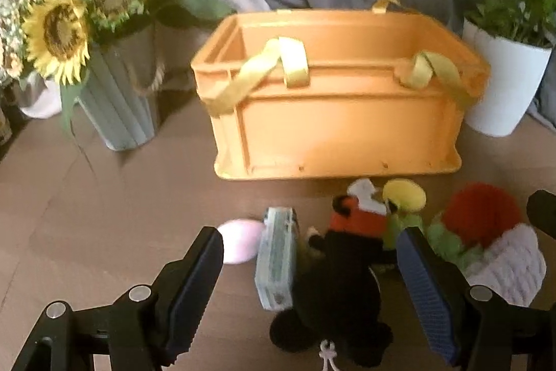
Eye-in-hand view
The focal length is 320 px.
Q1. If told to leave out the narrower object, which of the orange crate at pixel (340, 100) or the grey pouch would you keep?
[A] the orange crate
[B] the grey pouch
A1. A

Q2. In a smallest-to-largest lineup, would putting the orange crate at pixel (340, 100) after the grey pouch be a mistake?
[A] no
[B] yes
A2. A

